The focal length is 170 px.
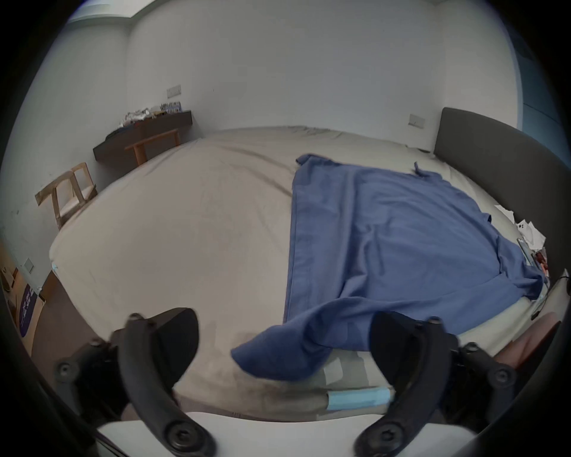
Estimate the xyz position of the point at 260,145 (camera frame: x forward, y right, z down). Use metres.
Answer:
(0.649, -0.104, -0.352)

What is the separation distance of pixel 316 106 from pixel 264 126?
449 mm

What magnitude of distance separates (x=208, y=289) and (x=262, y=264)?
0.067 meters

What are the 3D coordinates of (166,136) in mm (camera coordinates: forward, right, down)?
(891, -850, -660)

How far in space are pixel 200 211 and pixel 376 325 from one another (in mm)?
293

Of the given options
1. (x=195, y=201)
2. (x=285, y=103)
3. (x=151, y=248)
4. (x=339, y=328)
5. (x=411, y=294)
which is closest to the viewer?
(x=339, y=328)

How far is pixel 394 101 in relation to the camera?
0.927m

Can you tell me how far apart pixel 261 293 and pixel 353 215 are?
0.596ft

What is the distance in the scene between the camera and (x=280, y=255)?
201 mm

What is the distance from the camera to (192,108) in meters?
1.134

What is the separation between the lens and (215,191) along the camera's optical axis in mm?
327

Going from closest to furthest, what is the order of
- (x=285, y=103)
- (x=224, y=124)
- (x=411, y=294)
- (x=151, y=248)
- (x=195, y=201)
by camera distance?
(x=411, y=294) < (x=151, y=248) < (x=195, y=201) < (x=285, y=103) < (x=224, y=124)

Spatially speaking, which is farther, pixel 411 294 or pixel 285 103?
pixel 285 103

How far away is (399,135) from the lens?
1.097 metres

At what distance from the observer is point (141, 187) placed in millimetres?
375

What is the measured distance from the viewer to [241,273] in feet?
0.590

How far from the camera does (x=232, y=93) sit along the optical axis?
105.9cm

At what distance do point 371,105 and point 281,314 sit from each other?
152.5 centimetres

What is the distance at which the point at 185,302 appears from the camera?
148mm

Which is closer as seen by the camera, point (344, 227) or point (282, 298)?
point (282, 298)

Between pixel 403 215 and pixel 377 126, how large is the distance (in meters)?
1.291

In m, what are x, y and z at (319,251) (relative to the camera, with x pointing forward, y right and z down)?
(0.204, 0.042, 0.027)

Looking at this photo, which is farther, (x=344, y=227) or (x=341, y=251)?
(x=344, y=227)
